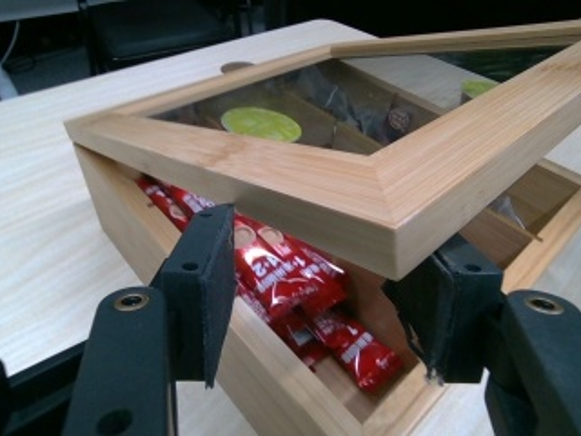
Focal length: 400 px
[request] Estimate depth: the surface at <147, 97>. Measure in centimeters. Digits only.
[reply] 26.1
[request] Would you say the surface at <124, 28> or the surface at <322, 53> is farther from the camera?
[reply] surface at <124, 28>
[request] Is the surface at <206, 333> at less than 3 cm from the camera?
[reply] no
